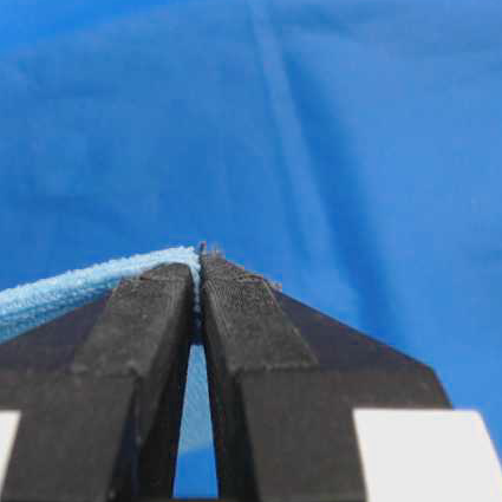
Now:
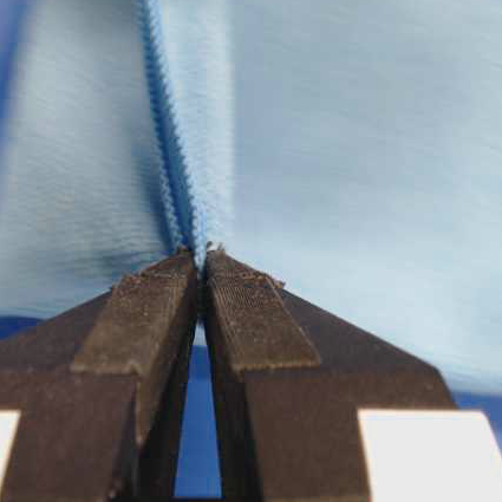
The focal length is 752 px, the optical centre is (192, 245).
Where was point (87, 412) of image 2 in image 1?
on the gripper
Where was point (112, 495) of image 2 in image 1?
on the gripper
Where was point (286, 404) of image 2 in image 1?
on the gripper
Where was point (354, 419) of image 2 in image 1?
on the gripper
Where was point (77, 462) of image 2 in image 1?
on the gripper
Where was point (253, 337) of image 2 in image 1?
on the gripper
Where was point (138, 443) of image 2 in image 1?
on the gripper
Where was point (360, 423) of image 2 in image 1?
on the gripper
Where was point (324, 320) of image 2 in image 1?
on the gripper
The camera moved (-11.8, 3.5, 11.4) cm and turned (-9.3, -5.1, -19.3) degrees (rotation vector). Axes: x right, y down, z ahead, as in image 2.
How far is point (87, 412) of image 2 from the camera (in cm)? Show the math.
Same point in image 1: it moves with the camera, so can't triangulate
Depth ~ 8.7 cm
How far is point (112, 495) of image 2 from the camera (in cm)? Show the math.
Same point in image 1: it moves with the camera, so can't triangulate
Depth ~ 7.6 cm
